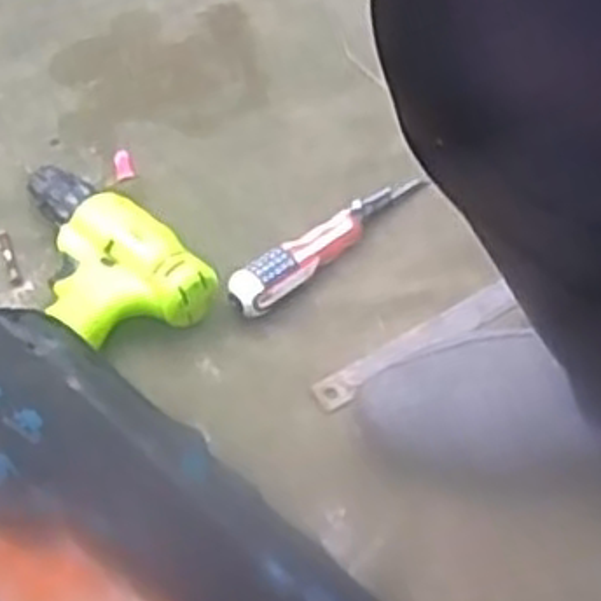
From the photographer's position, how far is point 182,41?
931 mm

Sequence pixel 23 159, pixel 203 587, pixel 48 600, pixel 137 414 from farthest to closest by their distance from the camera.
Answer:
pixel 23 159, pixel 137 414, pixel 203 587, pixel 48 600

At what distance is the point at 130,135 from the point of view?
0.866m

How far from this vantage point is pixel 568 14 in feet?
1.176

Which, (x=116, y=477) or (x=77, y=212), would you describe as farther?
(x=77, y=212)

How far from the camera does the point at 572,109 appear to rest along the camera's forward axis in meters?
0.367

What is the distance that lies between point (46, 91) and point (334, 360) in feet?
1.123

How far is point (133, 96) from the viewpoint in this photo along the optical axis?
0.894 meters

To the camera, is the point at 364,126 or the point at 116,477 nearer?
the point at 116,477

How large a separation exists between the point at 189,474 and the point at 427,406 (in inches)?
5.99

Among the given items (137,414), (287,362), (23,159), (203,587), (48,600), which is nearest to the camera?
(48,600)

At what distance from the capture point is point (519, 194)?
422 millimetres

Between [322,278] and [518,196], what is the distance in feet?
1.286

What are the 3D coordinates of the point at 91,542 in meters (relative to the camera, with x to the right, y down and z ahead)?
(-0.098, 0.113, 0.522)

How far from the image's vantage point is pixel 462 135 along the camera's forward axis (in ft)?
1.282

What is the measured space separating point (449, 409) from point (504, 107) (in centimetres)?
34.5

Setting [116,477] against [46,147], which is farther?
[46,147]

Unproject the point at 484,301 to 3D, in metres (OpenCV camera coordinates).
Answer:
(0.129, 0.000, 0.792)

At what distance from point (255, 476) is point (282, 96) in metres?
0.342

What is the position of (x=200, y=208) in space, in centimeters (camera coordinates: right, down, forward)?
(-7.6, -6.9, 82.8)

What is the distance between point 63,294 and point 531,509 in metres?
0.334

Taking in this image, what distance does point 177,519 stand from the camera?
23.23 inches

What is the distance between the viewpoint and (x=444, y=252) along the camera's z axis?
82.3cm
